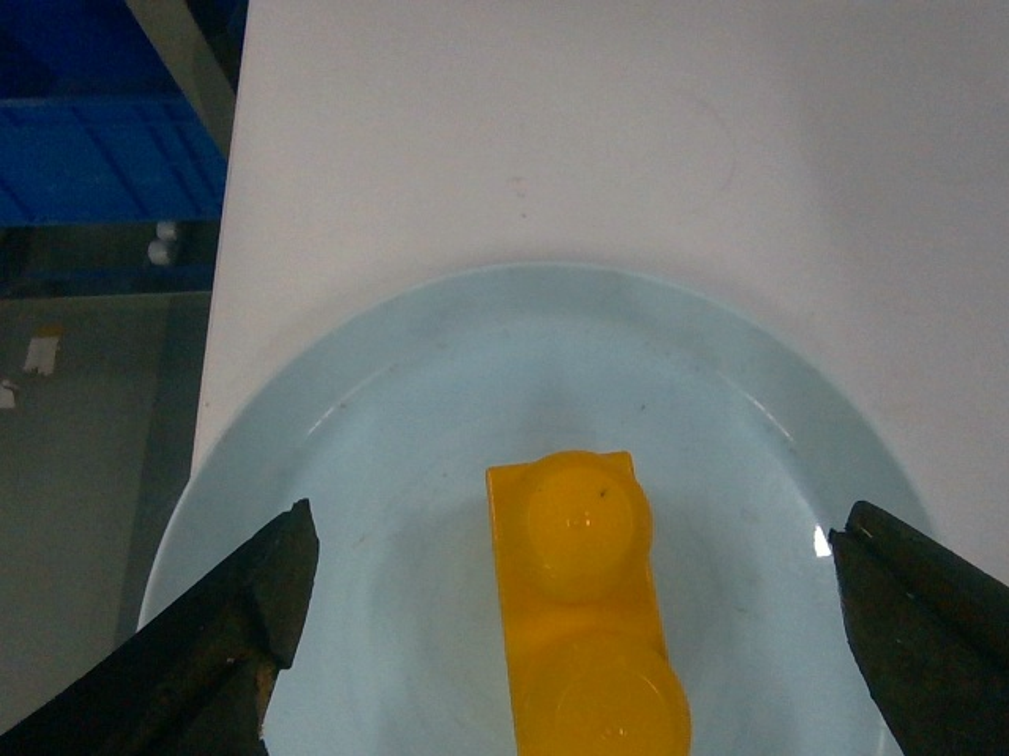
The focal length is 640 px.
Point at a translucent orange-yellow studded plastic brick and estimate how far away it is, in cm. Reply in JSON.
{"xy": [587, 615], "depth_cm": 11.0}
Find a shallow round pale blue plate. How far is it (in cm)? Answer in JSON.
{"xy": [379, 457], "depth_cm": 16.6}
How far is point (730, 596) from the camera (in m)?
0.155
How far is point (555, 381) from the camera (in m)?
0.174
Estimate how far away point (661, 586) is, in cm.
15.7
